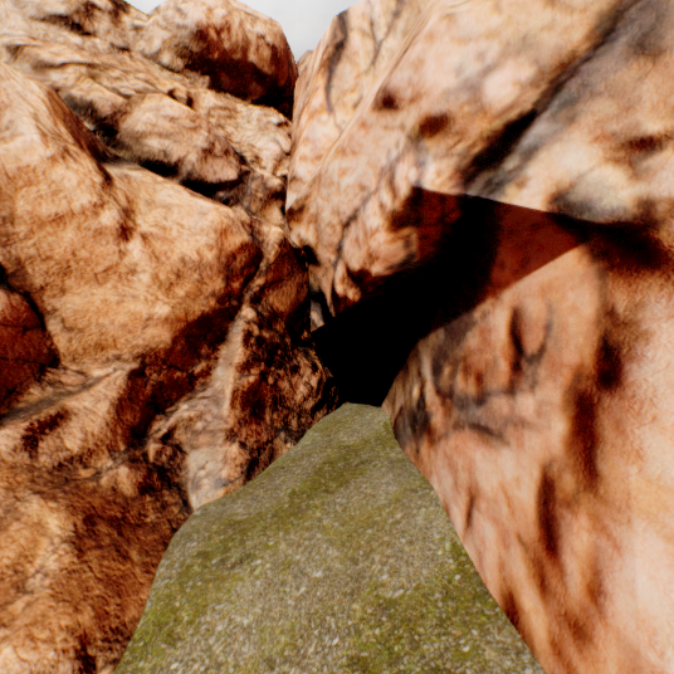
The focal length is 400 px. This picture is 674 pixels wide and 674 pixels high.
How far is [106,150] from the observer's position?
21.8 feet

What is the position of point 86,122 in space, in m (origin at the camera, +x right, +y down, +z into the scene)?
(-4.51, -3.82, 7.20)

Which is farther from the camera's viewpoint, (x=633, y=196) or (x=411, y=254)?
(x=411, y=254)

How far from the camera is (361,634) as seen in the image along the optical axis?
4556mm

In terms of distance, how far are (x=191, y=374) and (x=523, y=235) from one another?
5.84 meters

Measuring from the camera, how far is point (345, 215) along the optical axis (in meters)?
7.55

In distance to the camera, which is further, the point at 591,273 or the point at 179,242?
the point at 179,242

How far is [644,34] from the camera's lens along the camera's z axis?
11.9 feet

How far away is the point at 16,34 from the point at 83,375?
676 cm

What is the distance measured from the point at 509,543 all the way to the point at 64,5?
12533 mm

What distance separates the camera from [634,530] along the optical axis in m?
3.05

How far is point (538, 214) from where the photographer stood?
411cm

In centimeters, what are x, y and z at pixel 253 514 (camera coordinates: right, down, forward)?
(-149, 316, 689)

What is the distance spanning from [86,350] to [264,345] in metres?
3.24

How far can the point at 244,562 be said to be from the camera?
5.86m

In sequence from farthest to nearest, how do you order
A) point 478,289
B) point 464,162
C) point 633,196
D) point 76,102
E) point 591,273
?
point 76,102, point 478,289, point 464,162, point 591,273, point 633,196

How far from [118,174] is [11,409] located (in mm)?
3955

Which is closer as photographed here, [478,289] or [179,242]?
[478,289]

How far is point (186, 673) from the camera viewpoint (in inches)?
181

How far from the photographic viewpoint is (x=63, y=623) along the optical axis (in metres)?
4.49

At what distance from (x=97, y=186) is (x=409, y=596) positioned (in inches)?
277

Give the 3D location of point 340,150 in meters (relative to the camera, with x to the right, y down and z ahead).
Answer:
(0.03, -3.14, 7.03)

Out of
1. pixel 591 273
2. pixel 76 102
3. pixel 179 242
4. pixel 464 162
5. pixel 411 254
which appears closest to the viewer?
pixel 591 273
